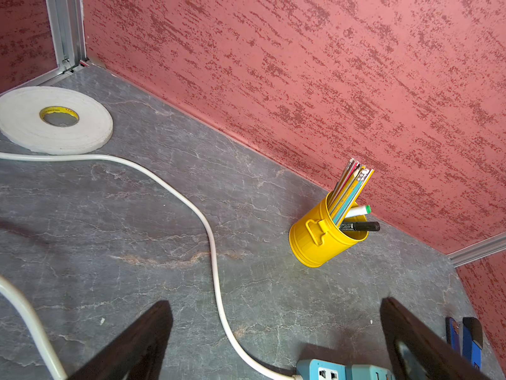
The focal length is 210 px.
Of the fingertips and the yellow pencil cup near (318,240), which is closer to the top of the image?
The yellow pencil cup near (318,240).
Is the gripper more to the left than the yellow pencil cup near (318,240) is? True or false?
true
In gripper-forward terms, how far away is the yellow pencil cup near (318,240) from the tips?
About 8.7 inches.
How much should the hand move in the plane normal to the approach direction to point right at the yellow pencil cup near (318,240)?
2.9 inches right and 5.8 inches down.
